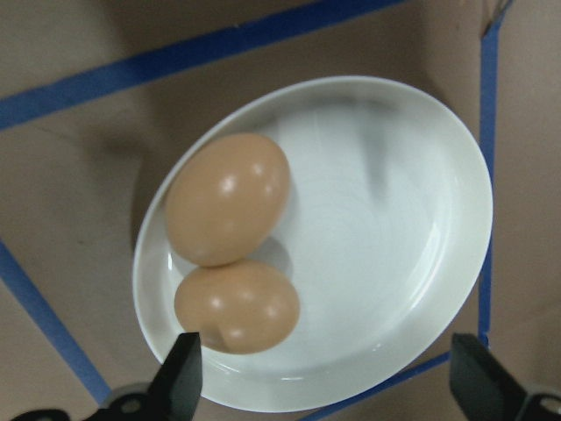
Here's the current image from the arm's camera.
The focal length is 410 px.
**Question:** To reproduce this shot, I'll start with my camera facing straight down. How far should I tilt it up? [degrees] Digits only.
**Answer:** 31

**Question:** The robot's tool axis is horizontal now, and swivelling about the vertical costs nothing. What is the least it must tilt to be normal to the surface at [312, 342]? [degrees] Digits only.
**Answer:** 88

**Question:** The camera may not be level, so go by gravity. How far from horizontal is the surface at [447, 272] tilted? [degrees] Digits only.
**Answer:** 24

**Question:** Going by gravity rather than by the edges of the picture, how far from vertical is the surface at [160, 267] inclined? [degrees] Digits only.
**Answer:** 66

